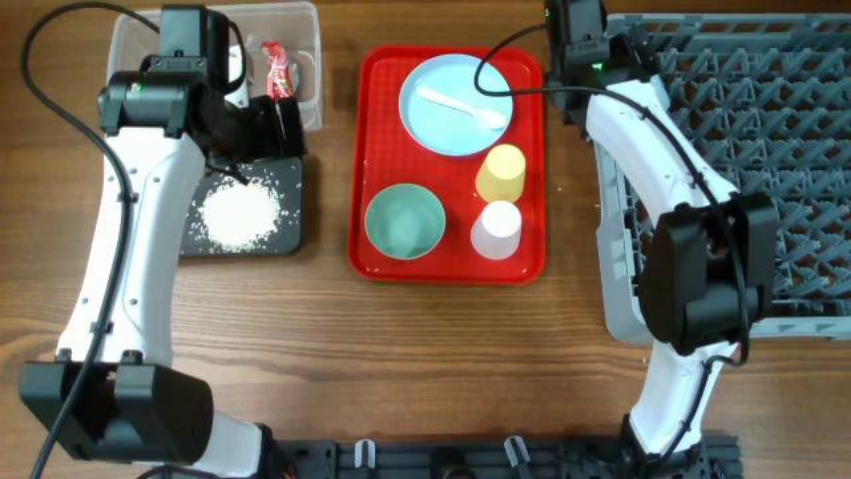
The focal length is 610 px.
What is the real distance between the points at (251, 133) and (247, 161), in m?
0.035
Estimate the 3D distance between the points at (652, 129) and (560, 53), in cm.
18.4
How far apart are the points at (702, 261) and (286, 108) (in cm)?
45.5
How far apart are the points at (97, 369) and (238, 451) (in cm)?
23.9
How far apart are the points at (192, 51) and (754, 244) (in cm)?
50.2
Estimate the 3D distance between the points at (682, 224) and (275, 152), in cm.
41.3
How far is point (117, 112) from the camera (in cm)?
46.9
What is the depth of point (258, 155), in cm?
65.6
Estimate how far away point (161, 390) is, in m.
0.405
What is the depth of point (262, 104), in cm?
65.5
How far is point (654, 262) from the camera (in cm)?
51.6
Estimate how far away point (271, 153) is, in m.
0.655
